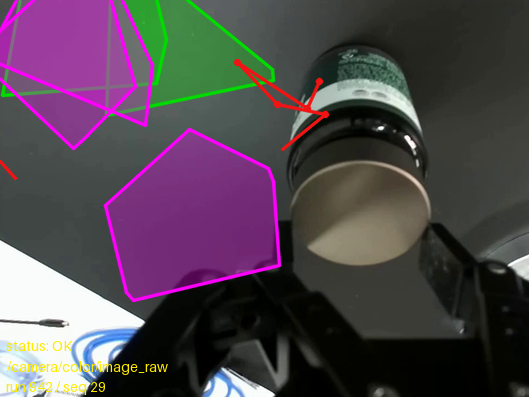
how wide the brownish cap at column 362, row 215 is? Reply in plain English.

My estimate is 0.052m.

